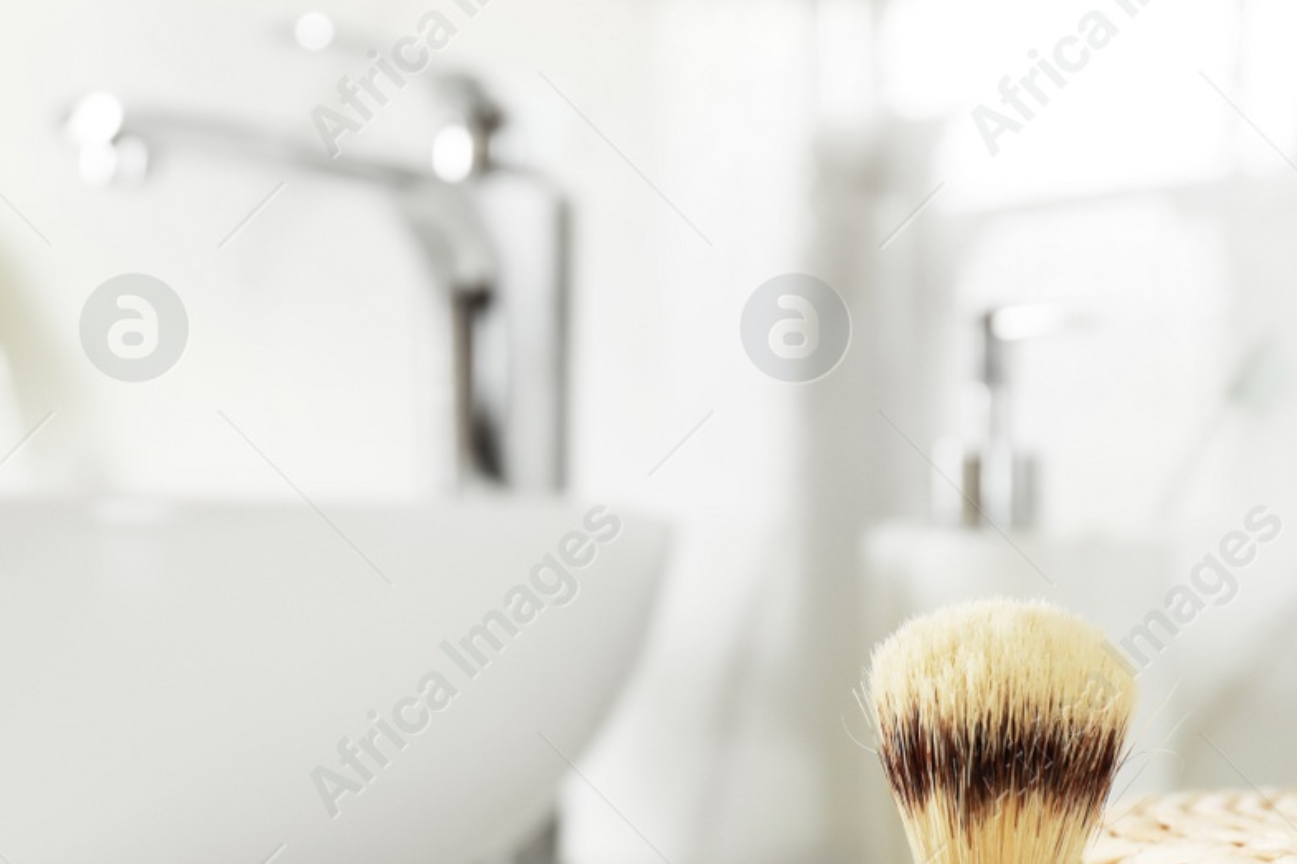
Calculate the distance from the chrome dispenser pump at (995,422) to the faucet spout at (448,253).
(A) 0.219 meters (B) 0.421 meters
A
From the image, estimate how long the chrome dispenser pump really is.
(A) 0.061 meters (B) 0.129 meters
A
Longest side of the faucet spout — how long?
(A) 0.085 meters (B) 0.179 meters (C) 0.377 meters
B
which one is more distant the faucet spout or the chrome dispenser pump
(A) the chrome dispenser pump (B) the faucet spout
B
